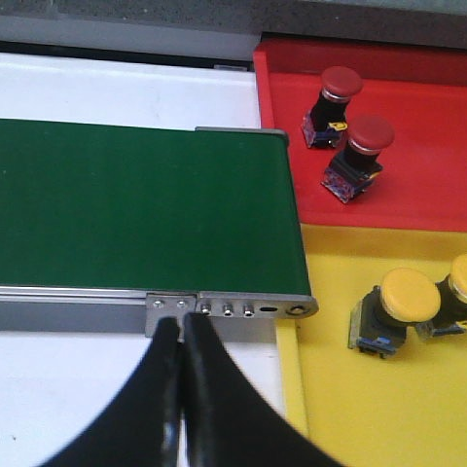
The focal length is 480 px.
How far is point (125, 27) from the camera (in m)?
0.53
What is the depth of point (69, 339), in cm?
36.3
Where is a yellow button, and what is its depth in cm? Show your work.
Location: (411, 297)
Edge pixels: (381, 294), (439, 294)
Size in pixels = 439 - 381 = 58 px
Actual size ≈ 3.7 cm
Distance = focal length × actual size / size in pixels = 480 × 3.7 / 58 = 30.6 cm
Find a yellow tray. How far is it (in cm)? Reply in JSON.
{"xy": [416, 408], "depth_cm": 34.4}
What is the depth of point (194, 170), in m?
0.37
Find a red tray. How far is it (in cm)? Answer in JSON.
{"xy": [434, 92], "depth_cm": 56.0}
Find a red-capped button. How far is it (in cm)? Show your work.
Location: (341, 82)
Edge pixels: (322, 81), (362, 81)
Size in pixels = 362 - 322 = 40 px
Actual size ≈ 3.6 cm
Distance = focal length × actual size / size in pixels = 480 × 3.6 / 40 = 43.2 cm
